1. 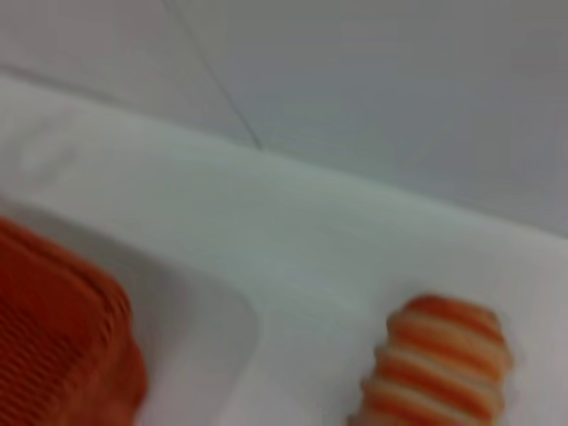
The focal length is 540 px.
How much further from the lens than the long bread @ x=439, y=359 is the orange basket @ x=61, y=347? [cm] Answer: 11
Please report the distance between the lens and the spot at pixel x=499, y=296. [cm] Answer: 33
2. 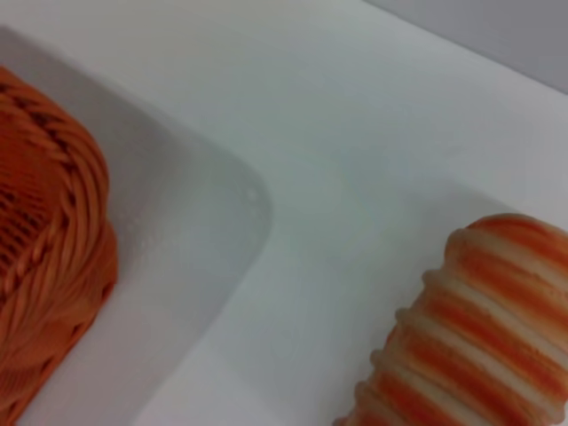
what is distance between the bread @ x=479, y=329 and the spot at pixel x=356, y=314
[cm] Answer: 7
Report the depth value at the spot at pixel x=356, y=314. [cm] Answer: 26
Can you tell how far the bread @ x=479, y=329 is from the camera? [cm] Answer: 19
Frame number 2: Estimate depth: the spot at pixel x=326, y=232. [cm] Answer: 27
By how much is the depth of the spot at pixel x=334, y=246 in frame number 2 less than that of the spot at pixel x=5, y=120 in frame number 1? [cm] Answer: 28
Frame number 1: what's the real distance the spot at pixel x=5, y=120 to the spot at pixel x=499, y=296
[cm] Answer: 50
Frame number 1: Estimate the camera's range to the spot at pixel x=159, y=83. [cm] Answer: 46
